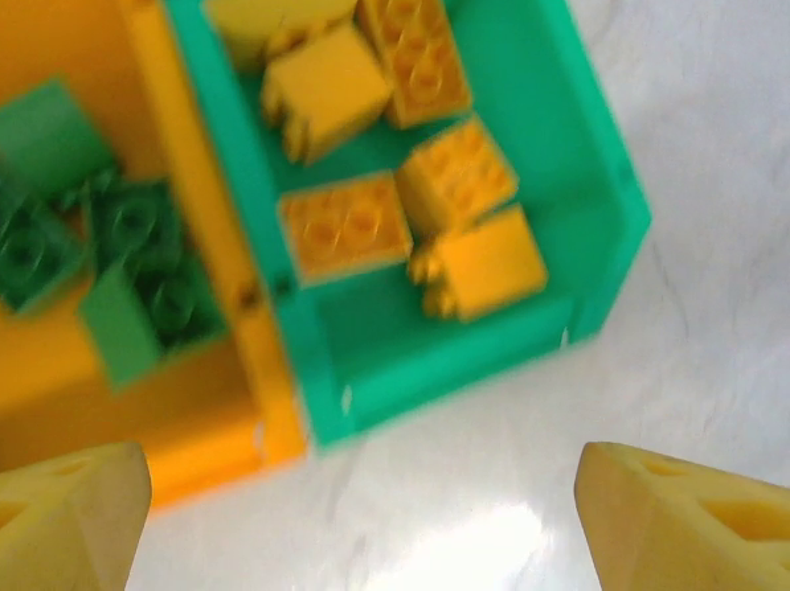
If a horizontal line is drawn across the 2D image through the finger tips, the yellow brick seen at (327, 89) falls above it.
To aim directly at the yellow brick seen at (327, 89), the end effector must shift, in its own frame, up.
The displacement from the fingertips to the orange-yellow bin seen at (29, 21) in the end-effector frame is 131 millimeters to the left, 73 millimeters up and 160 millimeters forward.
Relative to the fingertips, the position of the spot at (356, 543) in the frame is lower.
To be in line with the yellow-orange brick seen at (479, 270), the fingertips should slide 45 millimeters to the right.
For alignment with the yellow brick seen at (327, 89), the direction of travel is left.
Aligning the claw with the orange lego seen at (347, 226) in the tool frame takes 5 millimeters to the left and 2 millimeters up.
